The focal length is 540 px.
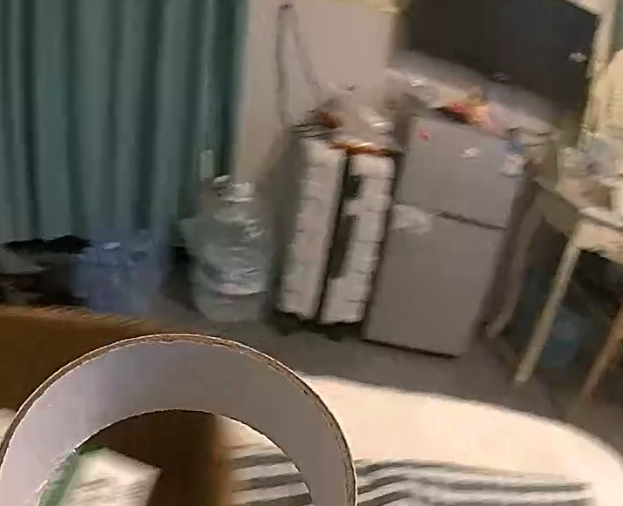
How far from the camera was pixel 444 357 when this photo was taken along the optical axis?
73.28 inches

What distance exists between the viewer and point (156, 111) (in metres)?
1.899

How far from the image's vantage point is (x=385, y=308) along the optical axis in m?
1.758

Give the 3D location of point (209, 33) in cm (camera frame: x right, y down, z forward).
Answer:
(-30.9, -80.9, 181.7)

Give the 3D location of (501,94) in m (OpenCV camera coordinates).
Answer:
(0.724, -0.619, 1.869)

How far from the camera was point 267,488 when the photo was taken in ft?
1.190

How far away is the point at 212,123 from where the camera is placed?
194.2 centimetres

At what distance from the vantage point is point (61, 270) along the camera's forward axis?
5.707ft

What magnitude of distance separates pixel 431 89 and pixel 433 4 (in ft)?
1.028

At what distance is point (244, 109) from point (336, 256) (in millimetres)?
653

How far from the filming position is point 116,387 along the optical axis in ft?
0.491

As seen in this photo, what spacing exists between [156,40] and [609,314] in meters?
1.773

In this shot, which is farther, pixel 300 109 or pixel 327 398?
pixel 300 109

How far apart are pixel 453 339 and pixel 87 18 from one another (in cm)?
171.9

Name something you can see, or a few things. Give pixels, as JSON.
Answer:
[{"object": "wide cardboard tape ring", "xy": [304, 455]}]

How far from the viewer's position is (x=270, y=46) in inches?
71.89

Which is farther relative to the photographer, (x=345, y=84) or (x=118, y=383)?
(x=345, y=84)

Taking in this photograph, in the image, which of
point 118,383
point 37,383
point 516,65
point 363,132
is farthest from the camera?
point 516,65
